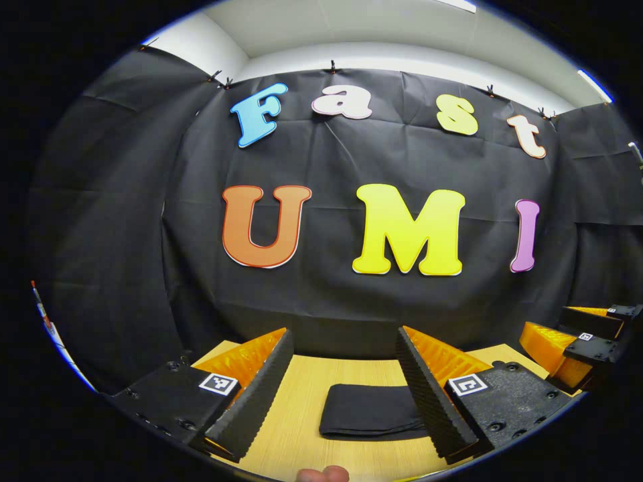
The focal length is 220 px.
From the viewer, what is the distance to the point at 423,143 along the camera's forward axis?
533 millimetres

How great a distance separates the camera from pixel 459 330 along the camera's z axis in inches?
20.27

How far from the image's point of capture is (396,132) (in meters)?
0.535

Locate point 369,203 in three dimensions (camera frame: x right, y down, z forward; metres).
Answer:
(0.126, -0.116, 0.554)

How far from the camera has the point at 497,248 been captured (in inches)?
19.56

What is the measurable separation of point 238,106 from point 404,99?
57.9 cm

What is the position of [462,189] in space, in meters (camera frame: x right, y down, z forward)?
(0.411, -0.180, 0.518)

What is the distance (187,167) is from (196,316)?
0.604 meters

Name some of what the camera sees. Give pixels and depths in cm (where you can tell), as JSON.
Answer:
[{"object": "light wooden table", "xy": [297, 416]}, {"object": "black cloth wall", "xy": [358, 294], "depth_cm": 55.6}, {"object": "dark jeans", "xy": [372, 410]}]

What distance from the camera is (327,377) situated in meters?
0.500

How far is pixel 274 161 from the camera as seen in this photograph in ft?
2.040

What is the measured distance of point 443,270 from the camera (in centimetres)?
52.7

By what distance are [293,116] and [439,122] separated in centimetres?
47.3

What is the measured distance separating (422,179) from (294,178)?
14.69 inches

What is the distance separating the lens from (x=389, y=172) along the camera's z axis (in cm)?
55.8
